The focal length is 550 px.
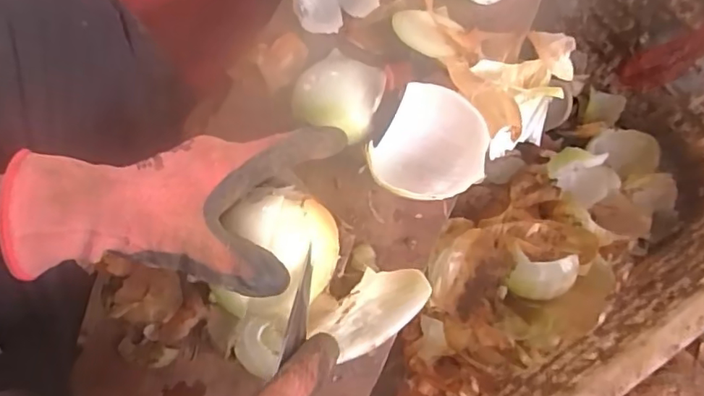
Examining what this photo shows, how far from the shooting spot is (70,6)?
1.114ft

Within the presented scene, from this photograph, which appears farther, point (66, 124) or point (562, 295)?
point (562, 295)

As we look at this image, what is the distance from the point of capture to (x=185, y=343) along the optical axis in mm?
383

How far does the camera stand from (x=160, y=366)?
37.7cm

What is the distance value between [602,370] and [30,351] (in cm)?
39.0

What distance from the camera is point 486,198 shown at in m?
0.607

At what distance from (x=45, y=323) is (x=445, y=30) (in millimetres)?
356

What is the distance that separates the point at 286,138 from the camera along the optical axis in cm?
34.2

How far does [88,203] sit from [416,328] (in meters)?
0.307

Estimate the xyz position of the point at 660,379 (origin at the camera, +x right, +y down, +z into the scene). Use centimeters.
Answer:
(29.9, 17.6, 54.4)

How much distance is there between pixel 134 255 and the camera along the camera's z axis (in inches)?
11.88

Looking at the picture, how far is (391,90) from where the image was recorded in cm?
42.8

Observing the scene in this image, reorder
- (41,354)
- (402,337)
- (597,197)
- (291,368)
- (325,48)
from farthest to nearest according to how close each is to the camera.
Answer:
(597,197) → (402,337) → (325,48) → (41,354) → (291,368)

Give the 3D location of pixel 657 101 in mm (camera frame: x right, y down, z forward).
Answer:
(377, -119, 698)

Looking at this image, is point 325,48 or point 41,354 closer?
point 41,354

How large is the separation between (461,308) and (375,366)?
0.607 ft

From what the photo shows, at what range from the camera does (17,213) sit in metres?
0.283

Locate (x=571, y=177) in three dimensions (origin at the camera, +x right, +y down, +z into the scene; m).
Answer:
(0.250, -0.024, 0.639)

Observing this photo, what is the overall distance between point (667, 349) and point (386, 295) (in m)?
0.204

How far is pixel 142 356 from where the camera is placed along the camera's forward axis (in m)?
0.379

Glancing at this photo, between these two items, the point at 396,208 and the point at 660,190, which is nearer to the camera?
the point at 396,208

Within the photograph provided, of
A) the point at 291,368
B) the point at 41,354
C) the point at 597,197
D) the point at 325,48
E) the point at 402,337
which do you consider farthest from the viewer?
the point at 597,197

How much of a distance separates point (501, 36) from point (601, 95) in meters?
0.349
